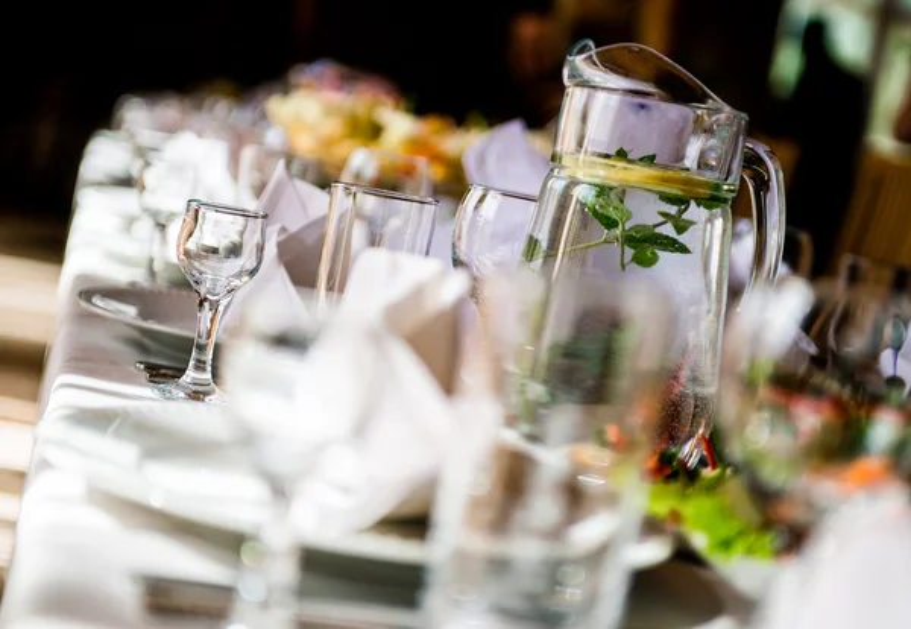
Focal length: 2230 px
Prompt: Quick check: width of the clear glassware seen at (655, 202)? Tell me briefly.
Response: Around 145 mm across.

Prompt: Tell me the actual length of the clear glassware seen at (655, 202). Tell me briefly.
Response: About 228 mm, I think.

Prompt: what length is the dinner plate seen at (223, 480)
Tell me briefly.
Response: My estimate is 282 mm.

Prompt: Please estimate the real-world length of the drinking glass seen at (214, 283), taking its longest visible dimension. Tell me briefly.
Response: I'd say 113 mm.

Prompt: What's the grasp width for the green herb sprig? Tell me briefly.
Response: The green herb sprig: about 63 mm.

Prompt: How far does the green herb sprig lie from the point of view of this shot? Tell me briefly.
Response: Maybe 1193 mm.

